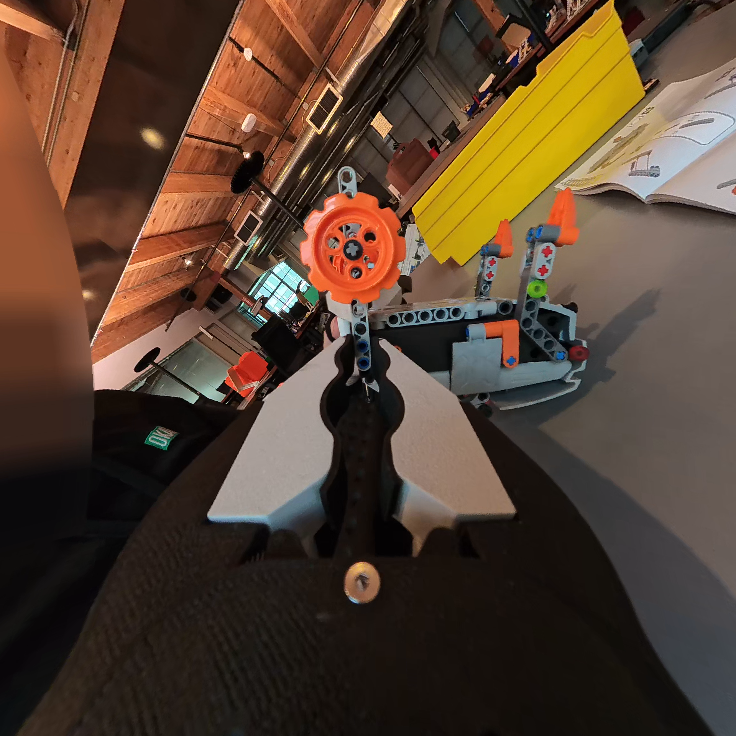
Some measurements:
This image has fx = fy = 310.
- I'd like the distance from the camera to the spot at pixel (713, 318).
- 141 mm
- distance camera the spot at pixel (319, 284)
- 118 mm
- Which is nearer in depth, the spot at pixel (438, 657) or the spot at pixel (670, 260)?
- the spot at pixel (438, 657)
